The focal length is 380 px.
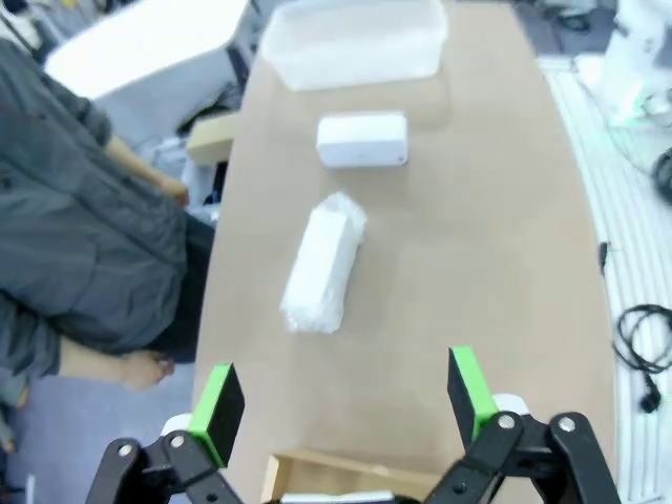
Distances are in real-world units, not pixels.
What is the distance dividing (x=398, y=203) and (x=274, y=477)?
16.14 inches

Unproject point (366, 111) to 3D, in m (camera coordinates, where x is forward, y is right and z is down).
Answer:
(0.641, 0.050, -0.259)

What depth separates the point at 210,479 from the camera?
7.9cm

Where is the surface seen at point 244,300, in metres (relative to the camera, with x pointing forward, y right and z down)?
(0.557, -0.141, 0.064)

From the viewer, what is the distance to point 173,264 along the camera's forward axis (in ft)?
2.327

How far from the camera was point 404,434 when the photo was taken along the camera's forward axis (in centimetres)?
44.2

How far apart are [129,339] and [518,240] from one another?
0.693 metres

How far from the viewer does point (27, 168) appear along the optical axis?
16.68 inches

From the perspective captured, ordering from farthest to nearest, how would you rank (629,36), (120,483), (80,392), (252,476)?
(80,392)
(629,36)
(252,476)
(120,483)

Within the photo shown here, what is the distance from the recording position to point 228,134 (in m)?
1.612

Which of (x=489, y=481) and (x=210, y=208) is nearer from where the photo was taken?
(x=489, y=481)

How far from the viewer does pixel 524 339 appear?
1.485 ft

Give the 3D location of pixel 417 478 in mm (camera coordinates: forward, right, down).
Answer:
(373, 88, 247)

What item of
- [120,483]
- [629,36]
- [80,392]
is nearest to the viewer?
[120,483]

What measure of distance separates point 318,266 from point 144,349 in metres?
0.475

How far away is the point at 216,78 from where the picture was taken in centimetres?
223.4

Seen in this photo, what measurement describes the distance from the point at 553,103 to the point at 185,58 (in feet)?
2.901

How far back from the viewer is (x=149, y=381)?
0.673m

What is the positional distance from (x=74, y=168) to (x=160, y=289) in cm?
28.1

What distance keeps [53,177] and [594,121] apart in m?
1.062

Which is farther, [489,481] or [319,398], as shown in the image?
[319,398]

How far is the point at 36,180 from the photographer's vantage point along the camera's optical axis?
441 mm

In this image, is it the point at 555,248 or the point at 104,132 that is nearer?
the point at 555,248
